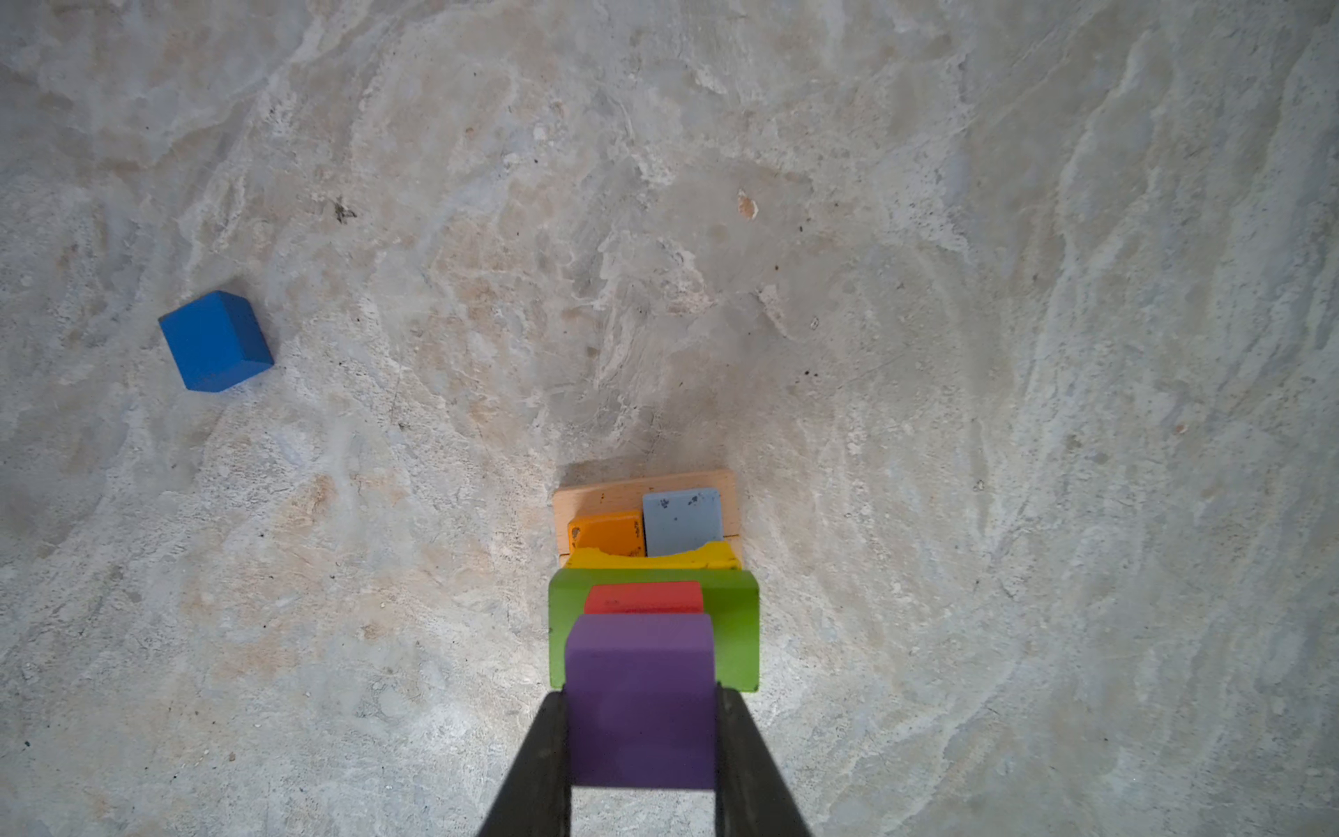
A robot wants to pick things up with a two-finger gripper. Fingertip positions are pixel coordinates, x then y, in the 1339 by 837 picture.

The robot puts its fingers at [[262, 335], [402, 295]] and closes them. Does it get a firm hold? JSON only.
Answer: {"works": false, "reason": "finger_hits_object"}

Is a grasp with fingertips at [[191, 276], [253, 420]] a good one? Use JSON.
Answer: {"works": true}

